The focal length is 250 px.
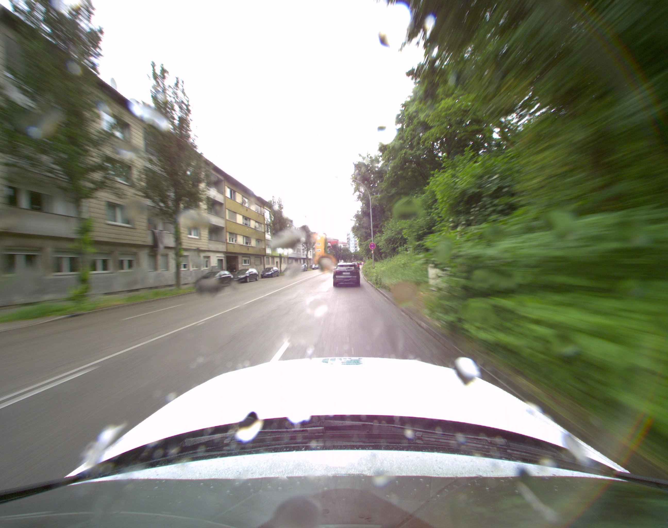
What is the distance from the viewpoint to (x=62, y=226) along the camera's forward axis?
43.4ft

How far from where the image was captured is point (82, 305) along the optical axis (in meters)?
10.4

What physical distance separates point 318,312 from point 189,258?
21.4 meters

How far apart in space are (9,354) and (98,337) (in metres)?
1.29

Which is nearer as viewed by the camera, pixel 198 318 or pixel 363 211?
pixel 198 318

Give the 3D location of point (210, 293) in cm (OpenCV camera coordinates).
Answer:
(-809, 191, 1574)

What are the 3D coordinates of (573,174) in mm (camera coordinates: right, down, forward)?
(4050, -1492, 4305)

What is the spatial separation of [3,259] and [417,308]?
17.7m

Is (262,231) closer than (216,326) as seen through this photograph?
No

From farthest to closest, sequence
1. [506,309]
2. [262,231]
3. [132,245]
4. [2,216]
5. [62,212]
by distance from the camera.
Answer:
[262,231]
[132,245]
[62,212]
[2,216]
[506,309]

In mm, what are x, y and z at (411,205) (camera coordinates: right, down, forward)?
(5180, -3982, 17704)

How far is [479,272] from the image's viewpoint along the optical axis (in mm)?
4185

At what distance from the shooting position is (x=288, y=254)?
199ft

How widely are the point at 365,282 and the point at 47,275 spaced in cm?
1813

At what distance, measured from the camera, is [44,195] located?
1375cm

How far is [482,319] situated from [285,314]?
5787mm

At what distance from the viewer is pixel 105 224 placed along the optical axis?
15.6 m

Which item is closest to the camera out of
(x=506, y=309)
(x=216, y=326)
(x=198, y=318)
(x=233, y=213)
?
(x=506, y=309)

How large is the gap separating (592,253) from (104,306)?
50.3ft

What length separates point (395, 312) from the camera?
7709 mm

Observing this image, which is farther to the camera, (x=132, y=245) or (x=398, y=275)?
(x=132, y=245)

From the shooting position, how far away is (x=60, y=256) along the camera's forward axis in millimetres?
13439

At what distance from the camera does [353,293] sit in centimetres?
1278
